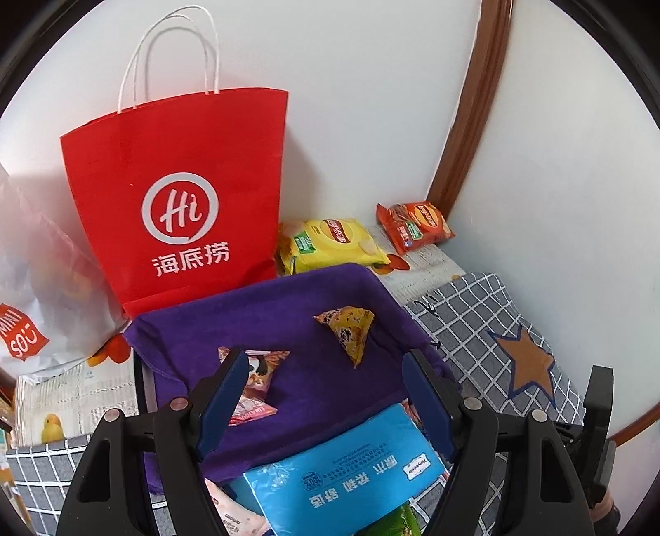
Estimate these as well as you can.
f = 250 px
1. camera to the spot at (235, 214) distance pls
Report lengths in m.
Approximately 0.260 m.
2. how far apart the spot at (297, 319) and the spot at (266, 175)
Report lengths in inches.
My estimate is 7.3 in.
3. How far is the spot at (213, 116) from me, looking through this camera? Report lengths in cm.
17.3 cm, roughly.
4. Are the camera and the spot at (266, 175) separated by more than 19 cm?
yes
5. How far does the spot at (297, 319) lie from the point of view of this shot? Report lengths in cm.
Somewhere near 33.4 cm.
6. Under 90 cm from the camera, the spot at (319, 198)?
yes
